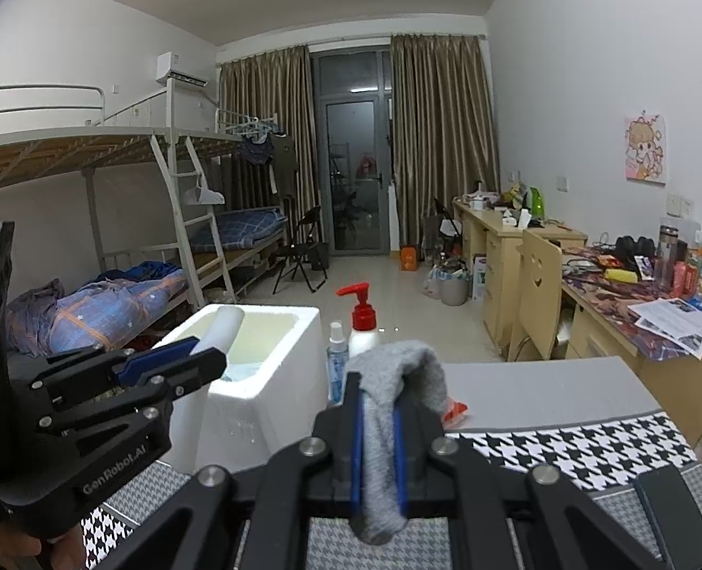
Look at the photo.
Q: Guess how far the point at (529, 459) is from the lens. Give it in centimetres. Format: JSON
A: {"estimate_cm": 31.5}
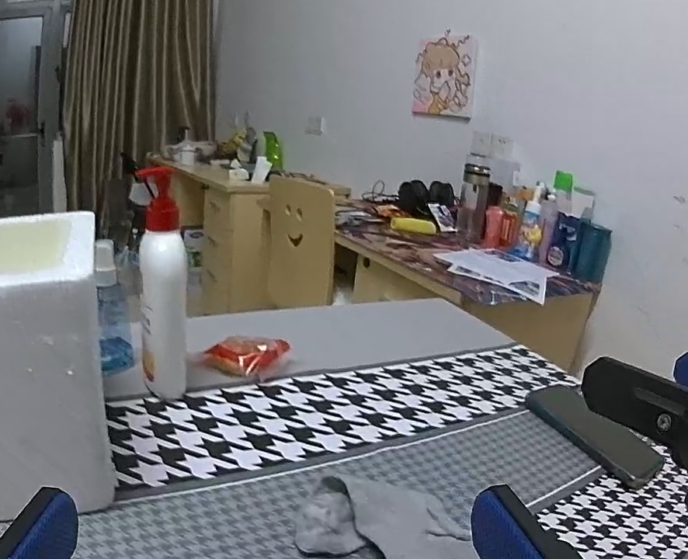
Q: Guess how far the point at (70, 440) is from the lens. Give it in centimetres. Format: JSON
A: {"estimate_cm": 22.6}
